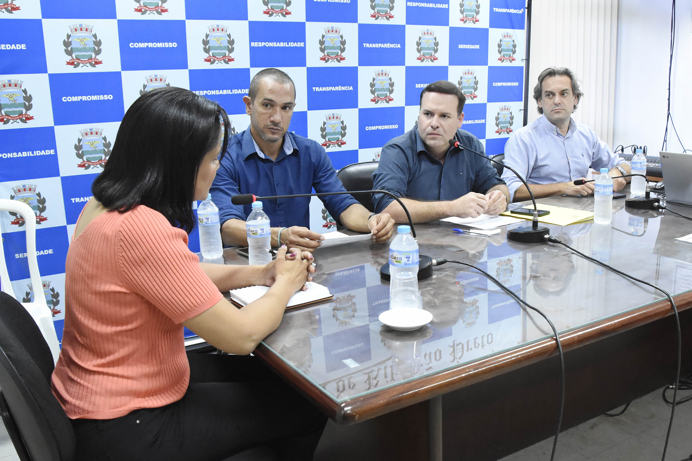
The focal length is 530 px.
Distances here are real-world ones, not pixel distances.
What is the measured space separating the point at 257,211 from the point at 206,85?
149 cm

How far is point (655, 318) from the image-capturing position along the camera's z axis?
1.12 metres

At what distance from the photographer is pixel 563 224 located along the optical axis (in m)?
1.93

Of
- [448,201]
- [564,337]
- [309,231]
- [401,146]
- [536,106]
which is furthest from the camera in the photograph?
[536,106]

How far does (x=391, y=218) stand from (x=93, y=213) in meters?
1.01

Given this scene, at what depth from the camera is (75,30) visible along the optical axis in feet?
8.56

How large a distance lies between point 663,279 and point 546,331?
1.56 ft

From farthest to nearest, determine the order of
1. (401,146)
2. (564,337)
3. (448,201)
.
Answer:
(401,146) > (448,201) > (564,337)

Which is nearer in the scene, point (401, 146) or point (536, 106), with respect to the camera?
point (401, 146)

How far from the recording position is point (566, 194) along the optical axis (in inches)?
99.3

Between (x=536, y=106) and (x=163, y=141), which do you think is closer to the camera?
(x=163, y=141)

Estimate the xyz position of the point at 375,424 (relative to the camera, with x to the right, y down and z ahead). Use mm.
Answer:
(68, 445, 1218)

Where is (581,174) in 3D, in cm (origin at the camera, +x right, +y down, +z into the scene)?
(133, -32, 300)

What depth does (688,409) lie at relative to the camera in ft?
6.85

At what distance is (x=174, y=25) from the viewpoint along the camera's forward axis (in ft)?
9.23

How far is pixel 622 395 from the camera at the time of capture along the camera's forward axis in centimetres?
180

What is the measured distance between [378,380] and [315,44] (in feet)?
8.92

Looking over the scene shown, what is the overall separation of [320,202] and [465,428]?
2118 millimetres

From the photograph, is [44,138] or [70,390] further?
[44,138]

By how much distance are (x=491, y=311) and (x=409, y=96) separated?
268 cm

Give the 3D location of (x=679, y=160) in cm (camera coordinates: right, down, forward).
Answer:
(131, -28, 209)

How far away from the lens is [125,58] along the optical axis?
8.96 feet

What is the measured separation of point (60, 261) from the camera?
272 cm
